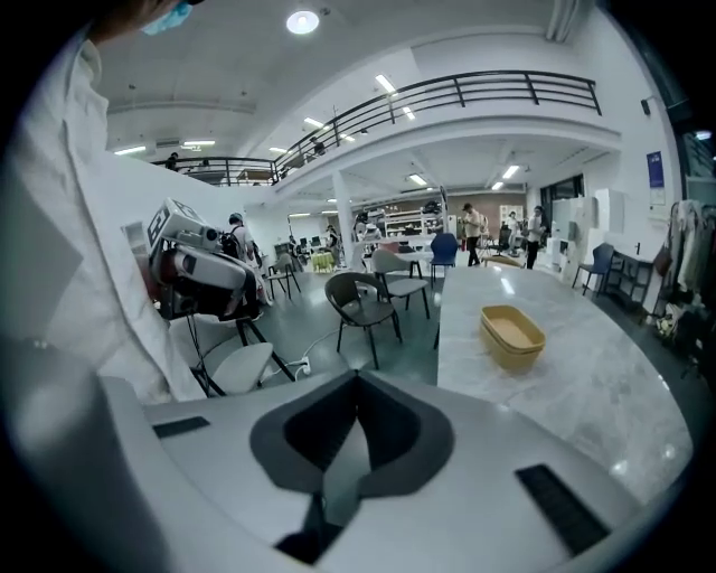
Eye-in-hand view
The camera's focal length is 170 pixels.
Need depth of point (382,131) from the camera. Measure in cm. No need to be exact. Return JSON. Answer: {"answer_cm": 237}
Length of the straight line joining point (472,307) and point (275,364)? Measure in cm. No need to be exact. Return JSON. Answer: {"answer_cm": 161}
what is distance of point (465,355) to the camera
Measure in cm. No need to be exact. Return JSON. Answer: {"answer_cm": 35}
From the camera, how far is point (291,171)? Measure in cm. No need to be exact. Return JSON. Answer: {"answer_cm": 428}
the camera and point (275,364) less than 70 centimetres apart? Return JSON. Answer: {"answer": false}
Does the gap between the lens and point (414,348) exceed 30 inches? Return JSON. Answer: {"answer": true}
